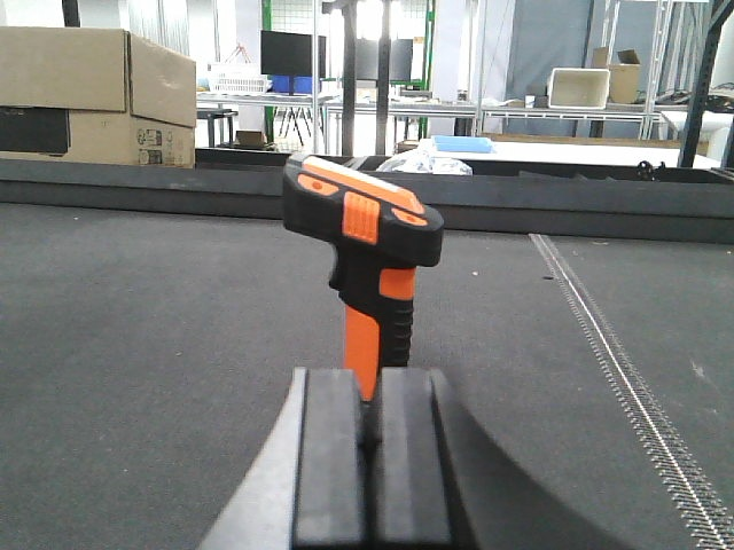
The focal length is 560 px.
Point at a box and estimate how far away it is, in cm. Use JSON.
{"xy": [103, 96], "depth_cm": 96.0}
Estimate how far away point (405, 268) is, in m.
0.353
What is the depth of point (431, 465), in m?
0.085
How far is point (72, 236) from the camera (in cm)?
83.7
